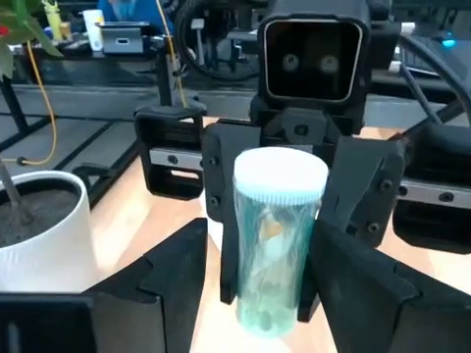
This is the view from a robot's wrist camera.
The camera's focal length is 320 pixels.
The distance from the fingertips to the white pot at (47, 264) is 0.288 meters.
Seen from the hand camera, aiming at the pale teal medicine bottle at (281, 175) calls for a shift up.
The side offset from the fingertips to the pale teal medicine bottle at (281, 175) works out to 0.004 meters to the right.
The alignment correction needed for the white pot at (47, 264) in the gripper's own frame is 0.193 meters to the left and 0.131 meters down.
